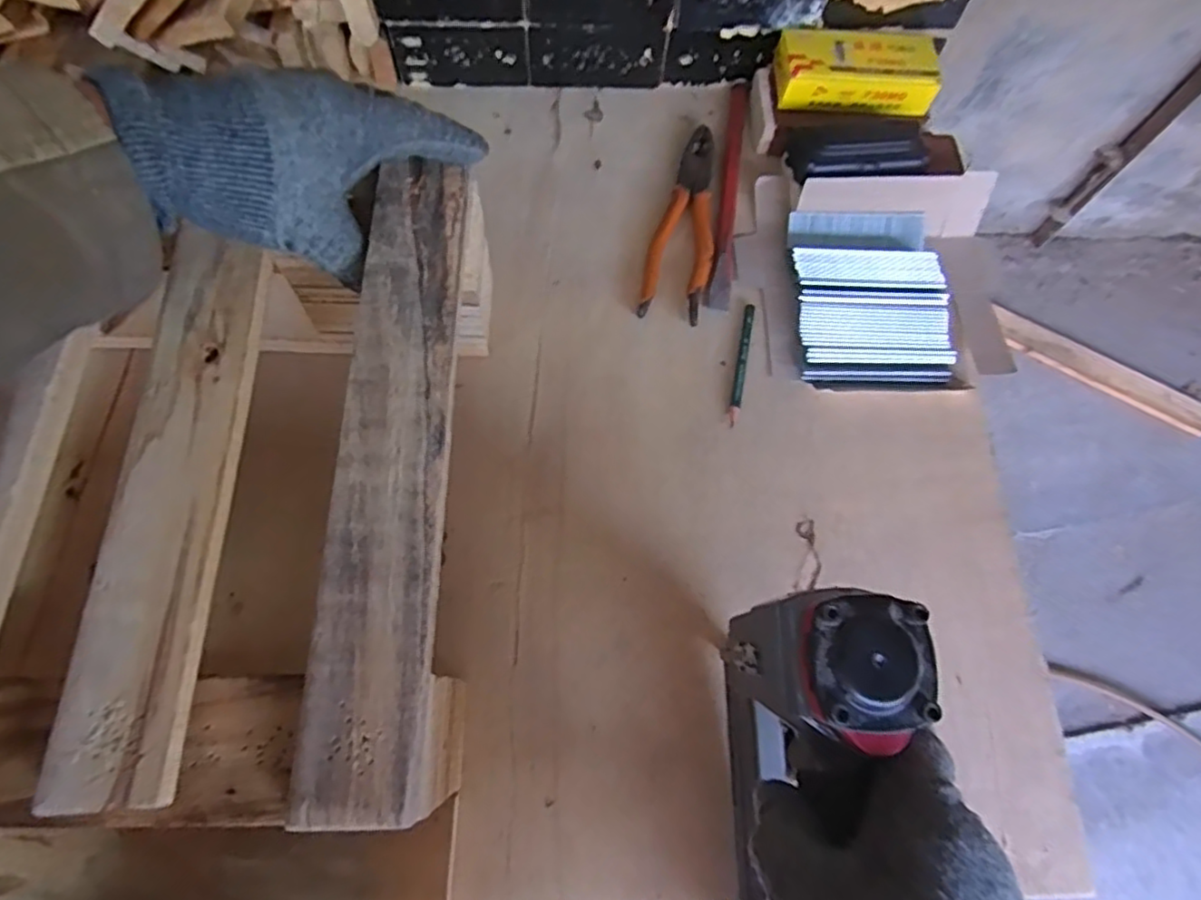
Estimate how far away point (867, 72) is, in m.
0.530
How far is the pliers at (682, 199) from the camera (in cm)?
53.3
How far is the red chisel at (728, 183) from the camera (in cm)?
54.9
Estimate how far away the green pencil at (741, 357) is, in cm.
49.2
